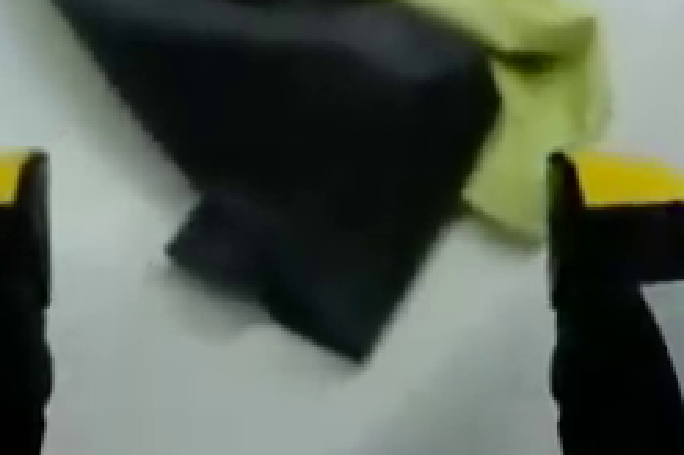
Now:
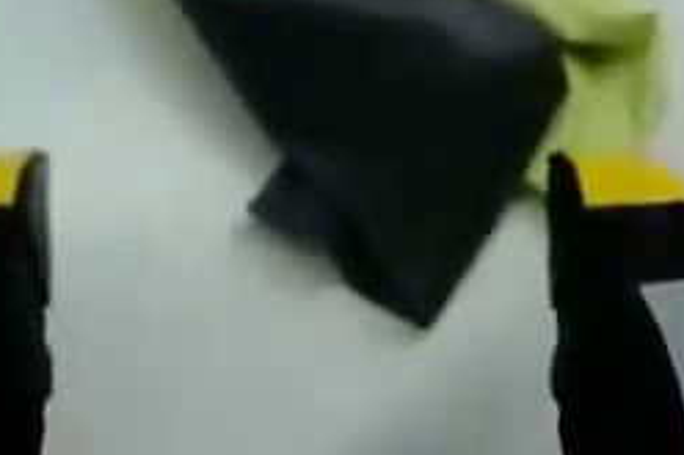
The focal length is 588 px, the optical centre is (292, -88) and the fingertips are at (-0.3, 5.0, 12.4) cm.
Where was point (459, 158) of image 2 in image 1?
[386, 185]
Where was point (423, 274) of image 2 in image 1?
[355, 306]
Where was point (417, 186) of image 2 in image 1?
[342, 219]
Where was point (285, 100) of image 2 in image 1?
[200, 138]
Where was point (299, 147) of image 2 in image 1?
[216, 187]
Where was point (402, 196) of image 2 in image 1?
[326, 231]
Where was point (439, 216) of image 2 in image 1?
[369, 247]
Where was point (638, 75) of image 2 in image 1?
[579, 81]
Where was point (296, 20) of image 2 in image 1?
[208, 51]
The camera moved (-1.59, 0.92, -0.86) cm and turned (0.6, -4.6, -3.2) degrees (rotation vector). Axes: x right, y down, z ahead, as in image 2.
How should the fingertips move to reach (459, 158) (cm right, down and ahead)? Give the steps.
Match in image 1: (386, 185)
Lens distortion: noticeable, but triangulation still works here
Without the rotation = (386, 185) rotated by (-0.6, 4.6, 3.2) degrees = (420, 203)
Shift in y = 203 - 158 = 45 px
Pixels from centre = 203 - (-88) = 291 px
Depth = (focal length * move down - pixels from centre * move ahead) / shift = (588 * 0.92 - 291 * (-0.86)) / 45 = (540.96 - (-250.26)) / 45 = 791.22 / 45 = 17.6 cm
Right of the camera ≈ 5.5 cm
Down from the camera ≈ 8.1 cm
From the fingertips = (right, down, depth) - fingertips = (5.5, 8.1, 17.6) - (-0.3, 5.0, 12.4) = (5.8, 3.1, 5.2) cm
Is that point where the fingertips would close? no
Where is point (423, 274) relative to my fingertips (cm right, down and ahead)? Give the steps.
Match in image 1: (355, 306)
Lens distortion: too large to triangulate
Estimated depth ≈ 14.6 cm
Right of the camera ≈ 3.8 cm
Down from the camera ≈ 10.6 cm
From the fingertips = (right, down, depth) - fingertips = (3.8, 10.6, 14.6) - (-0.3, 5.0, 12.4) = (4.1, 5.6, 2.2) cm
Is that point where the fingertips would close? no
